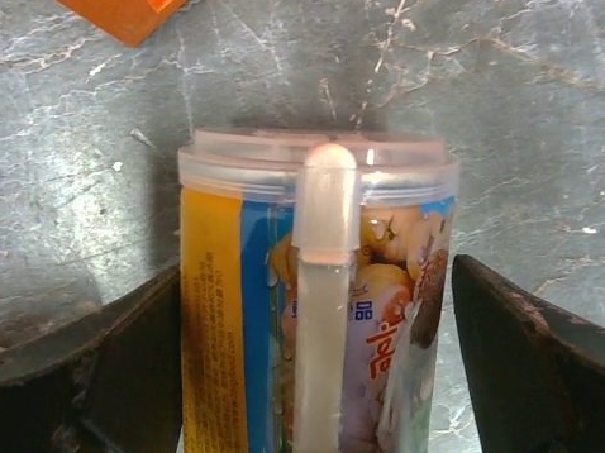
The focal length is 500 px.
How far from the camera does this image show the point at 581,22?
0.506ft

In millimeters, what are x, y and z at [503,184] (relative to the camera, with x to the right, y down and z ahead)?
(68, -14, 163)

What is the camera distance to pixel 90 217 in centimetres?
14.7

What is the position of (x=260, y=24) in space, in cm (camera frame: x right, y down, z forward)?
(-1.2, -5.9, 14.2)

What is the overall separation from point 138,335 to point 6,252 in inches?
3.05

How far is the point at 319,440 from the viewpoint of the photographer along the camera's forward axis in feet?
0.298

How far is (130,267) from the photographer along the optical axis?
152 mm

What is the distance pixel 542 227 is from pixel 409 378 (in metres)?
0.098

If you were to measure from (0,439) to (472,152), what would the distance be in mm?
146

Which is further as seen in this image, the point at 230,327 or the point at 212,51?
the point at 212,51

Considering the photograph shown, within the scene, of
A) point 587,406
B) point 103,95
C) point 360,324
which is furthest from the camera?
point 103,95

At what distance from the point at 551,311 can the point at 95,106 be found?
0.416 ft

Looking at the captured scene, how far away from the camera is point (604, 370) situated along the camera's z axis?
0.207 ft

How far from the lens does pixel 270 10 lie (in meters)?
0.141

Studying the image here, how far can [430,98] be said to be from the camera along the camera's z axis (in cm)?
15.3

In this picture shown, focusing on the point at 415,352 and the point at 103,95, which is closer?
the point at 415,352

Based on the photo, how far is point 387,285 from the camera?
92 millimetres

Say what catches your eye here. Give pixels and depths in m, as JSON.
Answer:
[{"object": "blue-and-yellow can", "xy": [239, 344], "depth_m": 0.098}]
